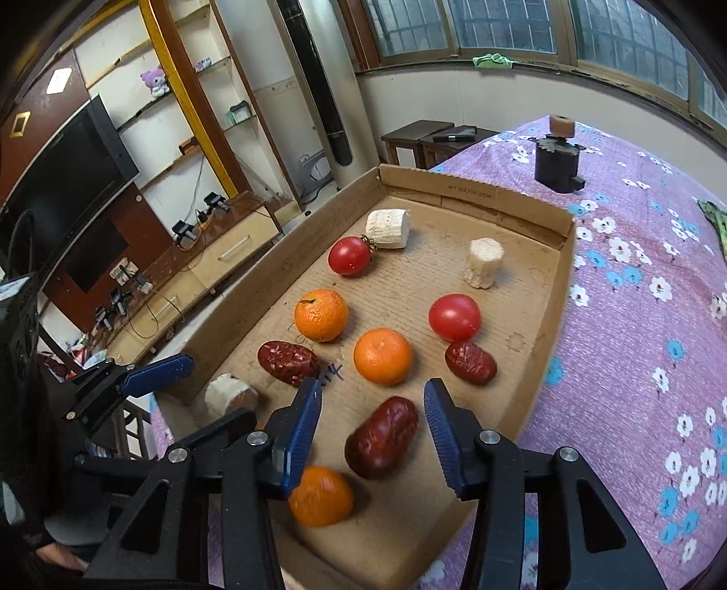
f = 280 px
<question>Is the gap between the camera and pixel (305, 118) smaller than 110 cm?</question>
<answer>no</answer>
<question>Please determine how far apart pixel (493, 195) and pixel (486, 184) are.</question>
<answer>It comes to 1.2 cm.</answer>
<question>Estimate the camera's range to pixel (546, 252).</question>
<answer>Somewhere near 20.3 cm.</answer>
